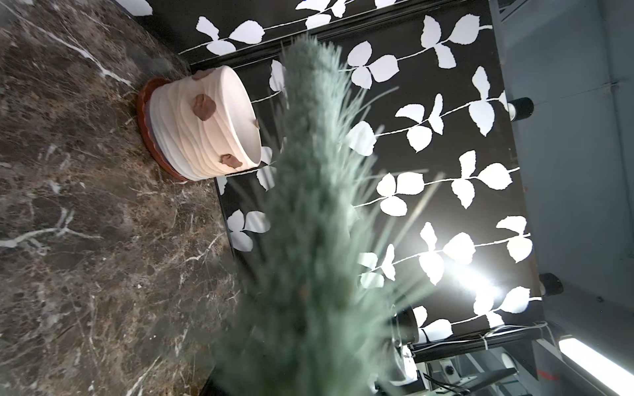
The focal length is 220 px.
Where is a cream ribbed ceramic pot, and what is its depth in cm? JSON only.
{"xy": [192, 141], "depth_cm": 40.7}
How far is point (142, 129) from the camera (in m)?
0.408
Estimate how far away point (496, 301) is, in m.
0.733
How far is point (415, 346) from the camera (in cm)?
7.5
